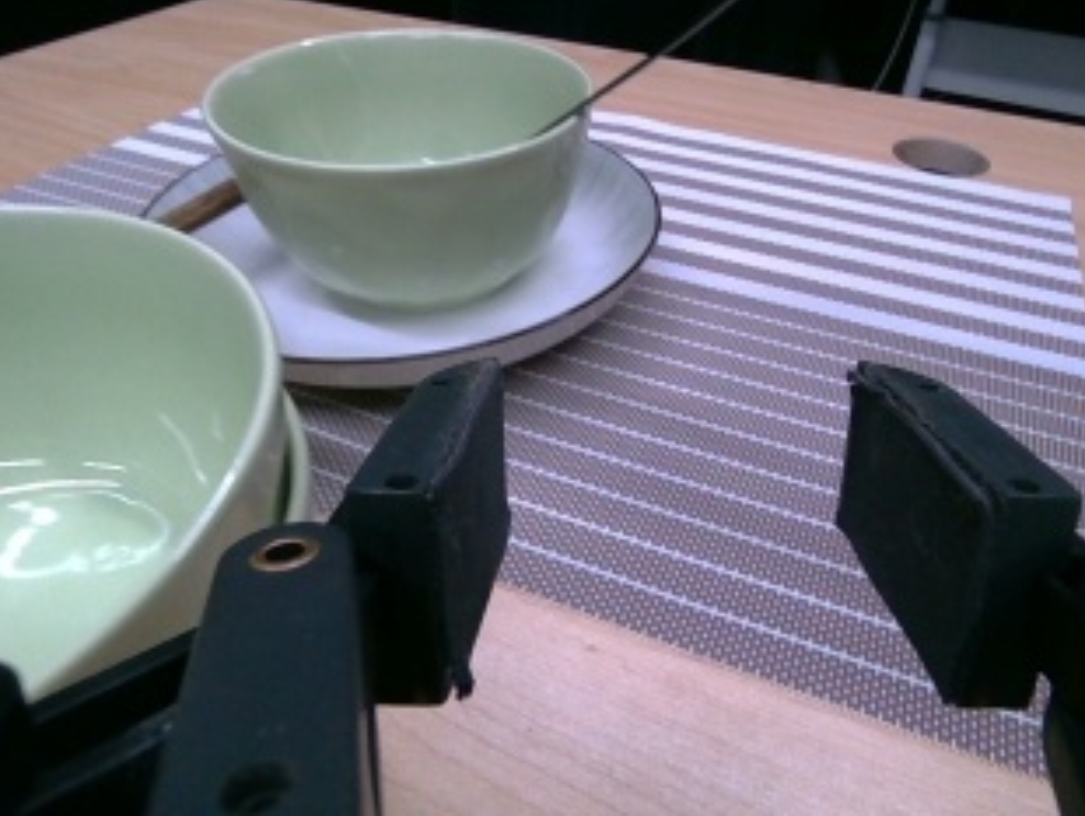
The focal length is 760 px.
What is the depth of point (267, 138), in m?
0.26
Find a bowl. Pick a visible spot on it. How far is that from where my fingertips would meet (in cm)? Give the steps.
Where the fingertips would meet: pixel (673, 440), depth ≈ 11.2 cm
Bowl: pixel (449, 103), depth ≈ 29.5 cm
Forward = object depth - fingertip depth = 29.5 - 11.2 = 18.3 cm
Right of the fingertips ≈ -7.2 cm
Down from the fingertips ≈ -12.0 cm
Straight-line distance = sqrt(forward^2 + right^2 + down^2) = sqrt(18.3^2 + (-7.2)^2 + (-12.0)^2) = 23.0 cm
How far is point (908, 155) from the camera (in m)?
0.40
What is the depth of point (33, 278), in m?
0.15
